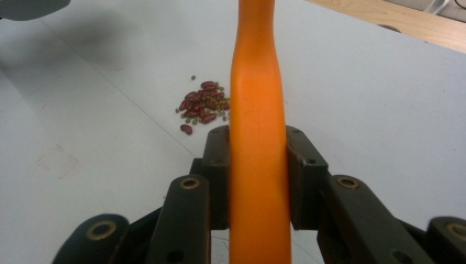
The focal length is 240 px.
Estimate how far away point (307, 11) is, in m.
0.358
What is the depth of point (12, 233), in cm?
21.5
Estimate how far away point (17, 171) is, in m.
0.251
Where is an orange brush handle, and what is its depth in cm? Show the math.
Pixel: (259, 204)
Endpoints: (231, 132), (285, 132)
Span in the image = 285 - 231 = 54 px
Physical span ~ 2.0 cm
Depth = focal length * physical span / span in the image = 240 * 2.0 / 54 = 8.9 cm
